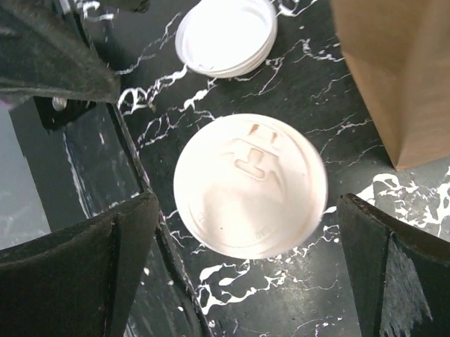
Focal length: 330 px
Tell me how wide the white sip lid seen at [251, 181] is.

approx. 0.090 metres

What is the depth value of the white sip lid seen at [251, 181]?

approx. 0.184 metres

